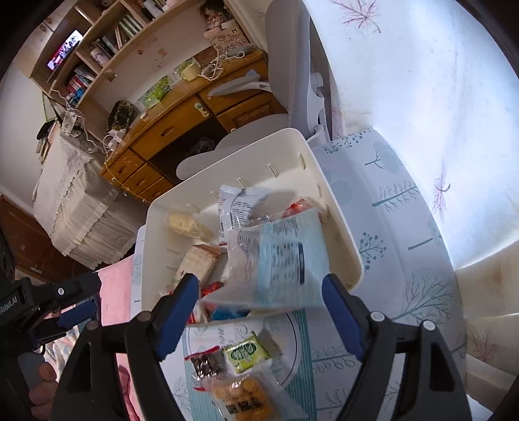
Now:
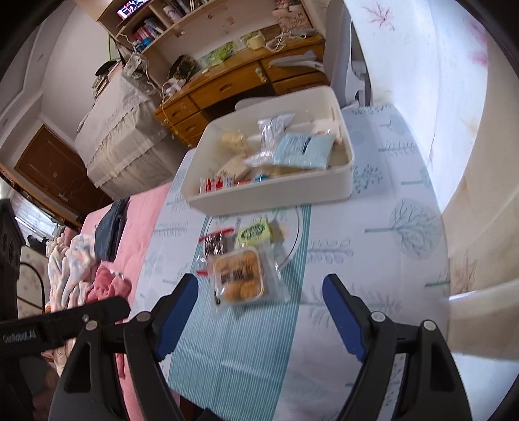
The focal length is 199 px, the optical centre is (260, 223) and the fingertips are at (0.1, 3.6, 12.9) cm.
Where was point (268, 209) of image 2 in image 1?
[253, 318]
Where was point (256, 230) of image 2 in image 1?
[246, 349]
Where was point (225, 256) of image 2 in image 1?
[221, 382]
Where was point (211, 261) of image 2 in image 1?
[206, 382]
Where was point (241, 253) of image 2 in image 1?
[239, 381]
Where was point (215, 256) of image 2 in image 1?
[209, 378]
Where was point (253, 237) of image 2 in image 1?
[246, 358]
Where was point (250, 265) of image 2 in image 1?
[253, 394]
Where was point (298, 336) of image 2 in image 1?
out of view
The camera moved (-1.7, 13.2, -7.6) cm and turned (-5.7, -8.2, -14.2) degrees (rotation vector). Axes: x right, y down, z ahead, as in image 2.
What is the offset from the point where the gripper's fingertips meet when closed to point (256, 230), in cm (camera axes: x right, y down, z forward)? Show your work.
In image 1: (246, 349)
Lens distortion: too large to triangulate
Depth by eye: about 32.4 cm
Right of the camera = (x - centre x) * depth / focal length = (256 - 260) * 32.4 / 199 = -0.7 cm
Down from the camera = (y - centre y) * depth / focal length = (230 - 223) * 32.4 / 199 = 1.1 cm
Offset = (right, down, depth) - fingertips = (-0.7, 1.1, 32.4) - (0.1, 3.6, 12.9) = (-0.8, -2.5, 19.5) cm
Would closing now pinch that exact spot? no
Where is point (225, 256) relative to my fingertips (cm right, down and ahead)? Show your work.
In image 1: (221, 382)
Lens distortion: too large to triangulate
Depth by eye: about 29.8 cm
Right of the camera: about -5.4 cm
Down from the camera: about 5.1 cm
Offset = (right, down, depth) - fingertips = (-5.4, 5.1, 29.8) - (0.1, 3.6, 12.9) = (-5.5, 1.5, 16.9) cm
Would closing now pinch that exact spot? no
